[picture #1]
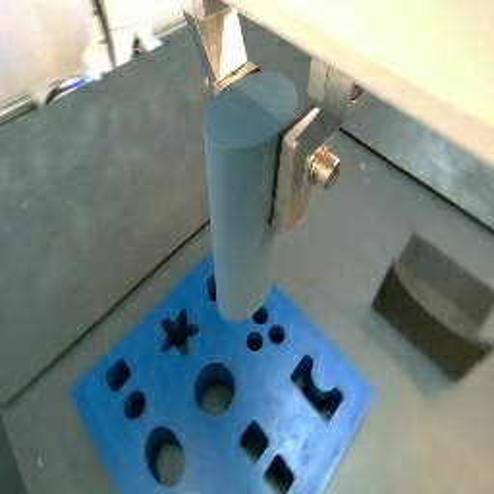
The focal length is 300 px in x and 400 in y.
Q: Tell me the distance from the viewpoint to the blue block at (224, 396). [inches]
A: approximately 14.1 in
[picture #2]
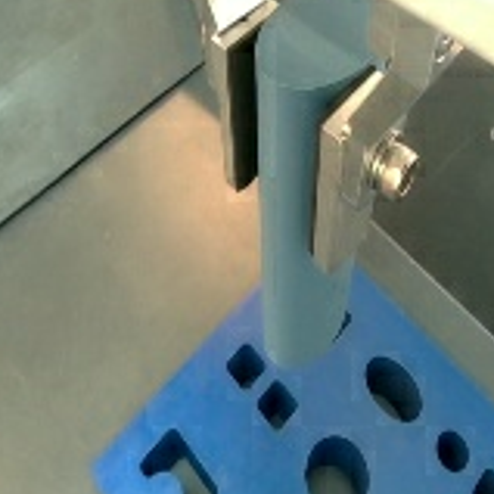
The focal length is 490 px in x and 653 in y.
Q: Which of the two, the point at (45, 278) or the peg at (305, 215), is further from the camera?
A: the point at (45, 278)
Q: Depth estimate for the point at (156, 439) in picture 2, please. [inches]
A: approximately 13.3 in
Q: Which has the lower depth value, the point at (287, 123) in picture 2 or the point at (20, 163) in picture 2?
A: the point at (287, 123) in picture 2
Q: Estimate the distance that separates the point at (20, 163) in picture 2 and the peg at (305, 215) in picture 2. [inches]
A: approximately 17.2 in
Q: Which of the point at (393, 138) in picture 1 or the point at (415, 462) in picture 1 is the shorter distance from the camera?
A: the point at (415, 462) in picture 1
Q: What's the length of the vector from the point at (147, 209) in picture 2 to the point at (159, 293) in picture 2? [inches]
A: approximately 3.1 in
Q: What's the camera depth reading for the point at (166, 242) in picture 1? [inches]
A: approximately 18.1 in
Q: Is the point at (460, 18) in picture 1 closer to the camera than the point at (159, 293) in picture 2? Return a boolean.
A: true
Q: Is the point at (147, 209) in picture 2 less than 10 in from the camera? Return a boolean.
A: false
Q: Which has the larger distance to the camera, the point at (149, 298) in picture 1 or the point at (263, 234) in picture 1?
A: the point at (149, 298) in picture 1
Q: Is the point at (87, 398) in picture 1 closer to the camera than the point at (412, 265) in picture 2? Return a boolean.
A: true
